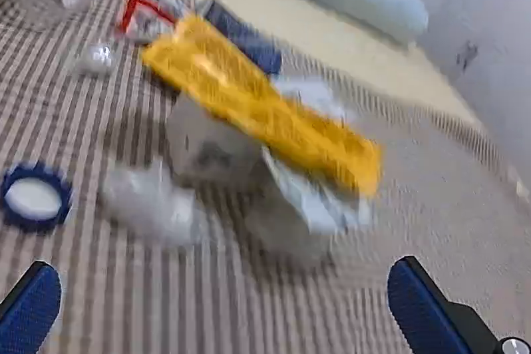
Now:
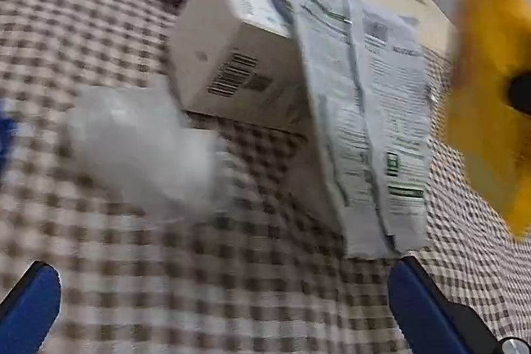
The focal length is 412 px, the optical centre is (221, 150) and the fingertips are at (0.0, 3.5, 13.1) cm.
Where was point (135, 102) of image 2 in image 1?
[144, 172]
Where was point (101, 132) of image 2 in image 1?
[124, 193]
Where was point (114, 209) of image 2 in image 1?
[131, 239]
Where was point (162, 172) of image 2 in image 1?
[160, 217]
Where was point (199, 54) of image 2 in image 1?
[186, 138]
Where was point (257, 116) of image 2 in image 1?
[228, 180]
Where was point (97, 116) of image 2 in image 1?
[121, 183]
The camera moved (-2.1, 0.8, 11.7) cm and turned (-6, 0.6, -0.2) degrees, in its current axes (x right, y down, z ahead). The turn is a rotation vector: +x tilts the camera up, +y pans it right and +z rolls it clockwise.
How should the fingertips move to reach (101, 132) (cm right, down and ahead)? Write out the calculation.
Match in image 1: (124, 193)
Lens distortion: small
Corrected for the turn = (124, 193) rotated by (6, -0.6, 0.2) degrees = (120, 149)
Parallax in x = 120 - 101 = 19 px
Pixels from centre = 120 - 221 = -101 px
Depth = (focal length · move right - pixels from centre · move ahead) / parallax = (412 · (-2.1) - (-101) · 11.7) / 19 = (-865.2 - (-1181.7)) / 19 = 316.5 / 19 = 16.7 cm
Right of the camera ≈ -5.0 cm
Down from the camera ≈ -0.7 cm
From the fingertips = (right, down, depth) - fingertips = (-5.0, -0.7, 16.7) - (0.0, 3.5, 13.1) = (-5.0, -4.2, 3.6) cm
Between the fingers? no
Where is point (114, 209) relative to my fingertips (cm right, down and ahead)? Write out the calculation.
Match in image 1: (131, 239)
Lens distortion: too large to triangulate
Estimated depth ≈ 17.0 cm
Right of the camera ≈ -4.6 cm
Down from the camera ≈ 2.6 cm
From the fingertips = (right, down, depth) - fingertips = (-4.6, 2.6, 17.0) - (0.0, 3.5, 13.1) = (-4.6, -0.9, 3.9) cm
Between the fingers? no
